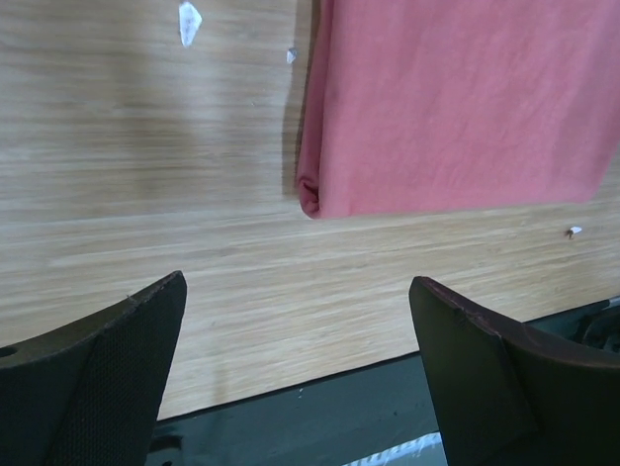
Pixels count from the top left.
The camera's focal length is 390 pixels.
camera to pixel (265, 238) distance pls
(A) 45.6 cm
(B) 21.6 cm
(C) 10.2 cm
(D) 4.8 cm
B
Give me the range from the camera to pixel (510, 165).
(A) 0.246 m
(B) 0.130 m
A
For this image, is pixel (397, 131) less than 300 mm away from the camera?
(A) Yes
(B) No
A
